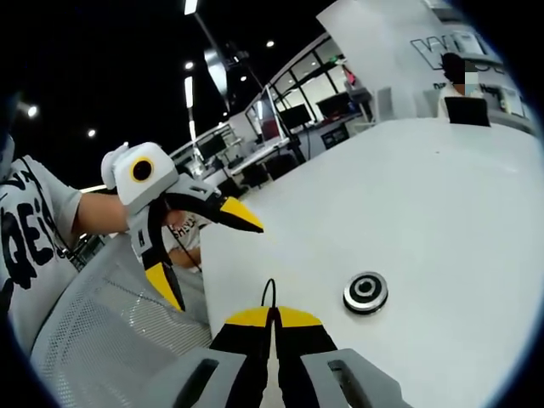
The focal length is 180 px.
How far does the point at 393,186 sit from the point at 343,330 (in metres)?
0.267

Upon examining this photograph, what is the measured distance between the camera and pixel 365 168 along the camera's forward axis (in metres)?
0.392

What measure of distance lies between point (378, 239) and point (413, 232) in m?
0.050

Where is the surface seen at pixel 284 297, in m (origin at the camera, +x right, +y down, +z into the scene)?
(0.013, 0.095, 0.201)

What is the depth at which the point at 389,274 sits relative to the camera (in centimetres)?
15.6

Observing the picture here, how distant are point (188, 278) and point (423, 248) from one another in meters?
0.384

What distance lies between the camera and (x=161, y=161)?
0.168 m

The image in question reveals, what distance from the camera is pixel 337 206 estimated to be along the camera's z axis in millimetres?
313

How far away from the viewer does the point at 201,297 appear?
11.32 inches

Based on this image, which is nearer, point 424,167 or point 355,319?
point 355,319

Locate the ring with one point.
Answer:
(268, 293)

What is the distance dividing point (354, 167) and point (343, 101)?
2.622 meters

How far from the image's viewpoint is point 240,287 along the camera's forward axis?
248 millimetres

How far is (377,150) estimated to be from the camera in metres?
0.465

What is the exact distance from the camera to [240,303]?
8.65 inches

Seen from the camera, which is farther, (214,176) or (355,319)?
(214,176)

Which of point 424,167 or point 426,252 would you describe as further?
point 424,167

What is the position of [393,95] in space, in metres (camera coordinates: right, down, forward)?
(1.296, -1.322, 1.300)
